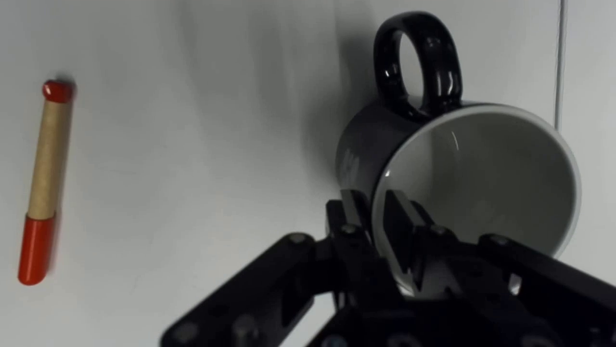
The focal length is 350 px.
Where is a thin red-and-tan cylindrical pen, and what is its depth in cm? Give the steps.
Location: (46, 174)
Endpoints: (33, 285), (60, 78)
Apparent span = √((60 − 33)² + (285 − 78)²) = 209 px
Real span ≈ 13.6 cm
Depth = focal length × real span ÷ apparent span = 350 × 13.6 ÷ 209 = 22.8 cm
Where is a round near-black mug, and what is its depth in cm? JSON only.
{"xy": [462, 164], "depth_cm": 22.1}
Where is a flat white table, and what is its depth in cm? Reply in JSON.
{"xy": [168, 245], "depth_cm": 24.6}
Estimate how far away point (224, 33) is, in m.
0.215
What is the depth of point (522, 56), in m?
0.229
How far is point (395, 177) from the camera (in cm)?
23.8
